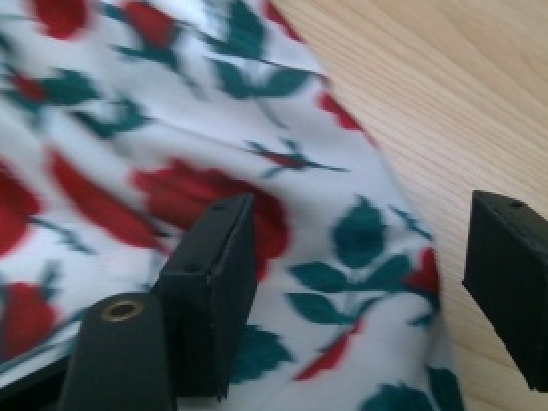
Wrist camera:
**Question:** Tell me the distance from the camera to point <183, 1>.
**Answer:** about 13.2 centimetres

**Question:** Tell me if point <520, 345> is nearer to the camera than 10 centimetres.
**Answer:** yes

**Question:** Determine whether point <249, 377> is positioned farther from the camera than point <366, 43>.
**Answer:** no

**Question:** Give an estimate of the distance between point <171, 97> and point <448, 211>.
**Answer:** about 8.4 centimetres

**Question:** Please give distance of point <366, 43> from point <183, 1>.
**Answer:** about 5.8 centimetres

**Question:** Can you estimate how far point <520, 345> is from point <482, 107>?
**Answer:** about 9.1 centimetres

